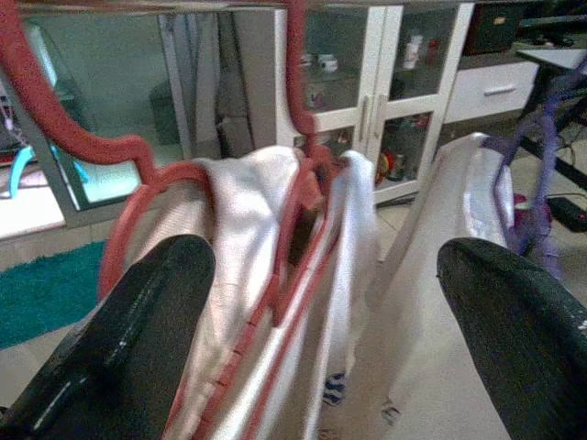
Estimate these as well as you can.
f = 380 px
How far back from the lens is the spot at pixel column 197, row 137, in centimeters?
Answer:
120.8 cm
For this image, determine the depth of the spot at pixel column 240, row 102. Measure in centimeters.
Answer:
114.7 cm
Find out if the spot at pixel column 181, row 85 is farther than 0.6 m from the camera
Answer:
yes
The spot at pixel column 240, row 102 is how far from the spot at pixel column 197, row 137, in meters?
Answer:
0.188 m
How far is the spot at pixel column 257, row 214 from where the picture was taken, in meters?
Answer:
0.192 m
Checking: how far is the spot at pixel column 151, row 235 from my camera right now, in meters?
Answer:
0.161 m
